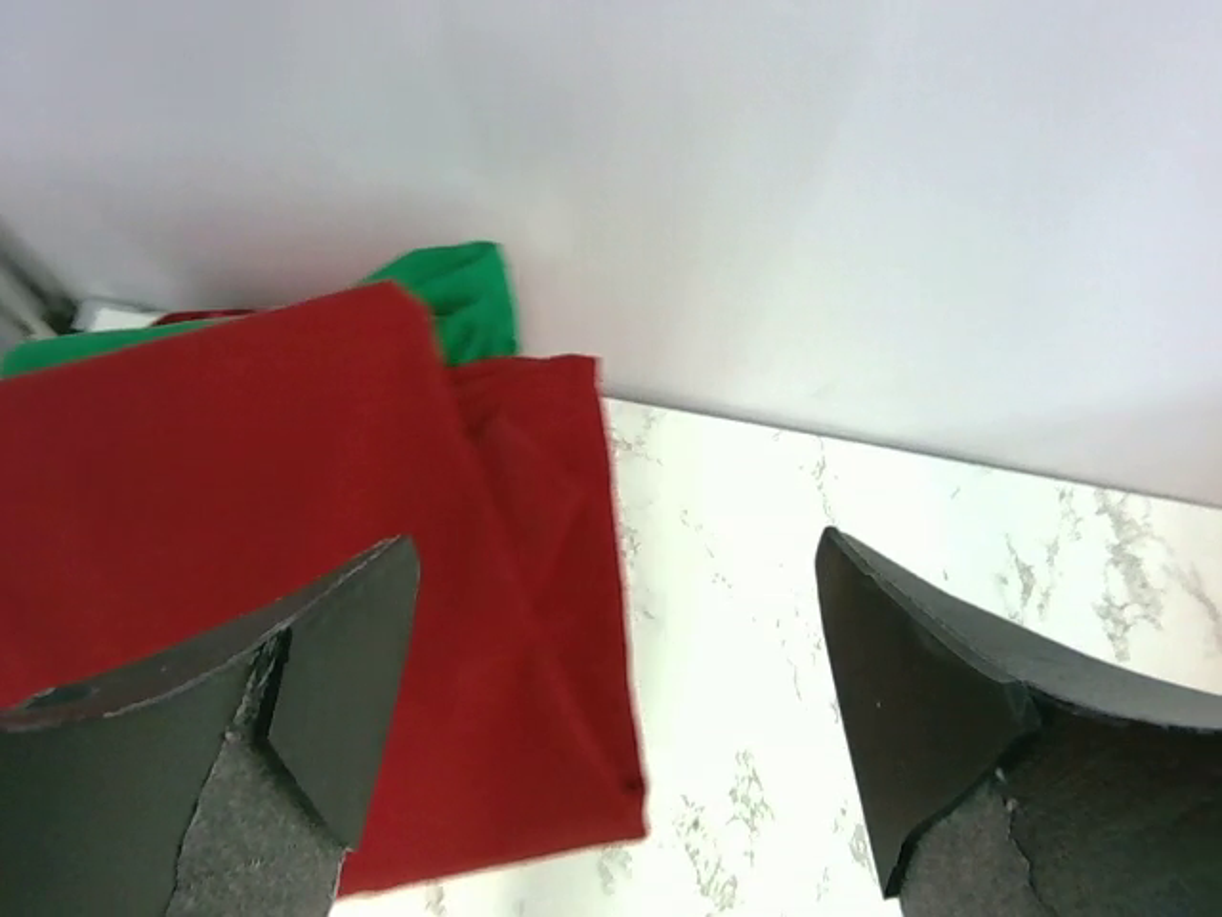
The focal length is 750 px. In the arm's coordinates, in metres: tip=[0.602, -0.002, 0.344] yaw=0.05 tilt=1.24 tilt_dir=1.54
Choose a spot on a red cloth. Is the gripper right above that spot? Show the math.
Red cloth: pixel (201, 476)
Spot straight below the gripper: (538, 626)
Gap right in the image ≈ -0.111 m
Gap up in the image ≈ 0.044 m
Image right, in the arm's axes = (cos(yaw), sin(yaw)) = (cos(0.05), sin(0.05)) = (0.999, 0.050)
Image up, in the arm's axes = (-sin(yaw), cos(yaw)) = (-0.050, 0.999)
Move = gap right × image right + gap up × image up = -0.111 × (0.999, 0.050) + 0.044 × (-0.050, 0.999) = (-0.113, 0.038) m
New position = tip + move = (0.602, -0.002) + (-0.113, 0.038) = (0.489, 0.036) m
Length of the move = √((-0.113)² + 0.038²) = 0.119 m
Lined up (within 0.02 m)? 0.119 ≥ 0.02, so no
